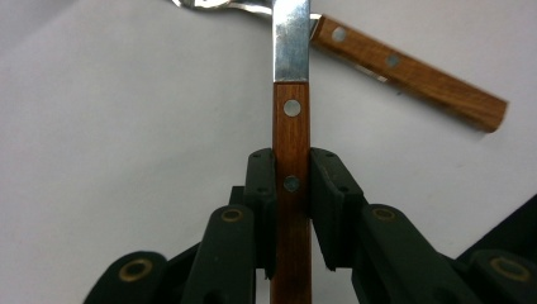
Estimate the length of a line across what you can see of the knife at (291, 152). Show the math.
Real size ~ 1.1 cm
Opposite edges: (274, 152), (308, 152)
Size in the image = 308 - 274 = 34 px
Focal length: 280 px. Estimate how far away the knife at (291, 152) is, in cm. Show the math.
Distance from the camera = focal length * real size / size in the image = 280 * 1.1 / 34 = 9.1 cm
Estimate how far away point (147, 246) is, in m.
0.13
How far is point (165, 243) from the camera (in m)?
0.13
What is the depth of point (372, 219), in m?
0.07
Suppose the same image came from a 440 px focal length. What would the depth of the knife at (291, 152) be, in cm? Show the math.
Distance from the camera = focal length * real size / size in the image = 440 * 1.1 / 34 = 14.2 cm
